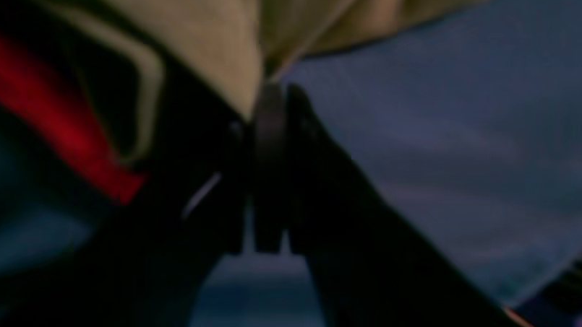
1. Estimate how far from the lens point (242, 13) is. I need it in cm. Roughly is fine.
10 cm
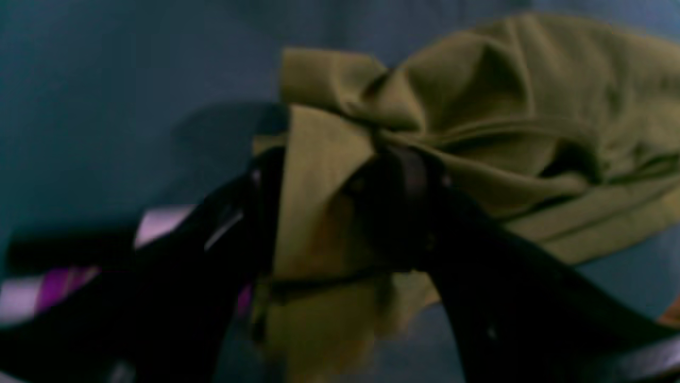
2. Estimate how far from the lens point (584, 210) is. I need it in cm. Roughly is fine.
16 cm
